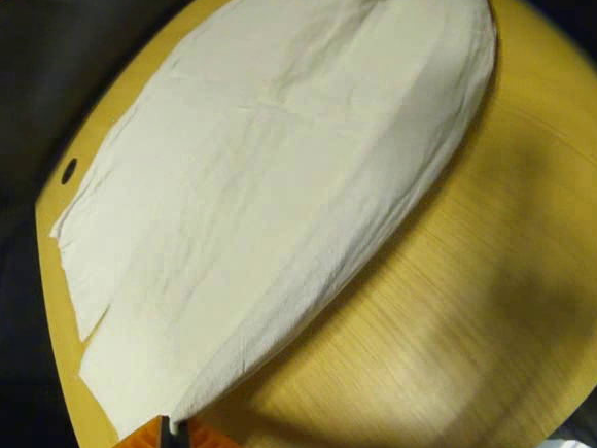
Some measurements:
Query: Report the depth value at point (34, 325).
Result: Depth: 51.0cm.
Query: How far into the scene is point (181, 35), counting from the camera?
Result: Roughly 42.6cm.
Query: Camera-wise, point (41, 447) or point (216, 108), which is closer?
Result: Point (216, 108) is nearer.
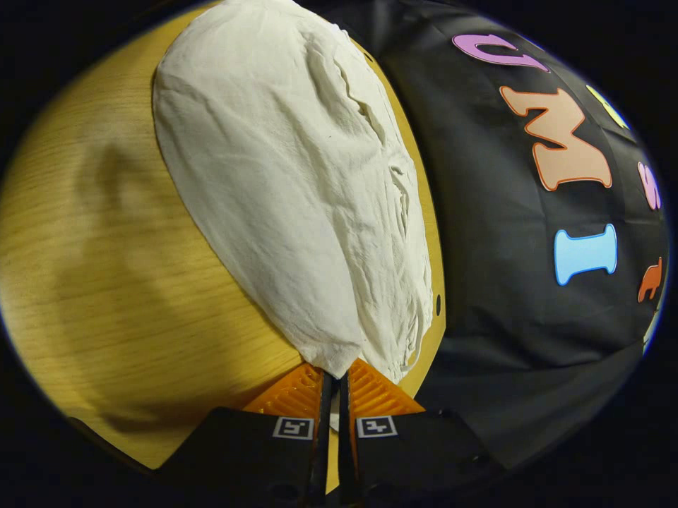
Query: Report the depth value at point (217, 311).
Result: Depth: 7.9cm.
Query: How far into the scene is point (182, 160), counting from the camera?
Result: Roughly 6.7cm.
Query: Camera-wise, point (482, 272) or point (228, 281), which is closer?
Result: Point (228, 281) is nearer.
